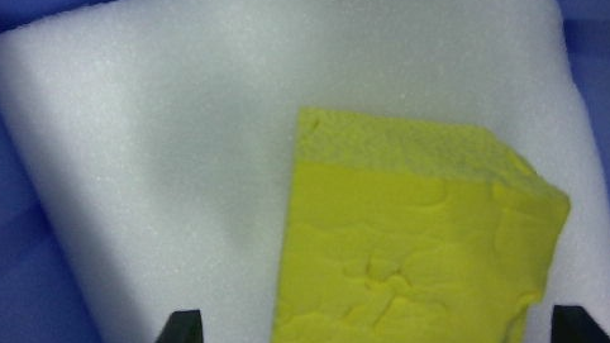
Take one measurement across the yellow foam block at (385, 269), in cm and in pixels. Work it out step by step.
True size ≈ 5.9 cm
Opposite edges: (283, 257), (541, 289)
Size in pixels = √((541 − 283)² + (289 − 257)²) = 260 px
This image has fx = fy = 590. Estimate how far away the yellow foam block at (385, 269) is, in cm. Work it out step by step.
Distance = focal length × true size / size in pixels = 590 × 5.9 / 260 = 13.4 cm
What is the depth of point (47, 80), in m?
0.18
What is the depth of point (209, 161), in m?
0.19
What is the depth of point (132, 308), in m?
0.19
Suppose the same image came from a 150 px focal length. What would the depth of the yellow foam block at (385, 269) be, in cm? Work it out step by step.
Distance = focal length × true size / size in pixels = 150 × 5.9 / 260 = 3.4 cm
